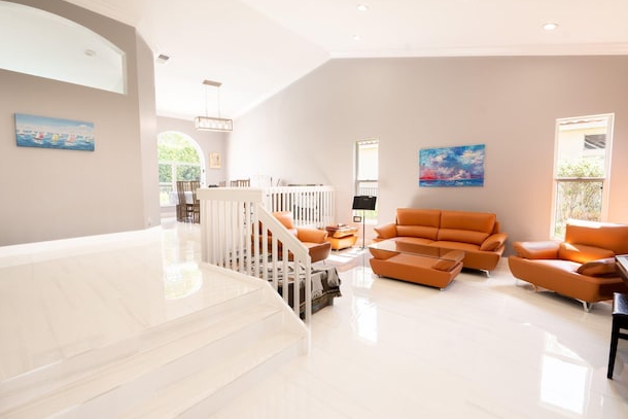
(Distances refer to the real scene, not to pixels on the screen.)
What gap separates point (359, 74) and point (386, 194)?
272cm

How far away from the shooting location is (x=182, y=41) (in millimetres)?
5571

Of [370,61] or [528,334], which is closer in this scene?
[528,334]

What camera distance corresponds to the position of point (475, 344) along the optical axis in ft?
8.33

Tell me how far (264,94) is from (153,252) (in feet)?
19.0

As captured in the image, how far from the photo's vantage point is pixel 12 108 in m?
4.01

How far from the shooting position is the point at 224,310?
244cm

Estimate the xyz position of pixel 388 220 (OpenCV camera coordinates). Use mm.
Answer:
(1617, 240, 6354)

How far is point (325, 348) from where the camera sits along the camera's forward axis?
2474mm

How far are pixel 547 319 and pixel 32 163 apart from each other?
669 centimetres

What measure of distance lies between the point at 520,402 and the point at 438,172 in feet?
14.2

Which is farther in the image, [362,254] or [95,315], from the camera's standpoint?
[362,254]

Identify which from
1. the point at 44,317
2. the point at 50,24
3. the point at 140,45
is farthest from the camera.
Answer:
the point at 140,45

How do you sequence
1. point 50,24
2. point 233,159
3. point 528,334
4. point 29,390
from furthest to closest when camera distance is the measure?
point 233,159
point 50,24
point 528,334
point 29,390

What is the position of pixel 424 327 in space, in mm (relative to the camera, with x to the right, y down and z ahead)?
(1056, 1127, 2812)

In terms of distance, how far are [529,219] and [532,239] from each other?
1.06 ft

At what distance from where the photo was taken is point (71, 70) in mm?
5244

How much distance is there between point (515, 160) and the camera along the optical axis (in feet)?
16.1

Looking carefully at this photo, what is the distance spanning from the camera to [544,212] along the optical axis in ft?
15.4

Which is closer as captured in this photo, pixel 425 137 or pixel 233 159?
pixel 425 137

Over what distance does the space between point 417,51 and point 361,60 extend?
50.3 inches

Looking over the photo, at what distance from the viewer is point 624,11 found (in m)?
3.28

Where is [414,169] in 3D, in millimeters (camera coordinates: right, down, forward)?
(2030, -817, 5915)
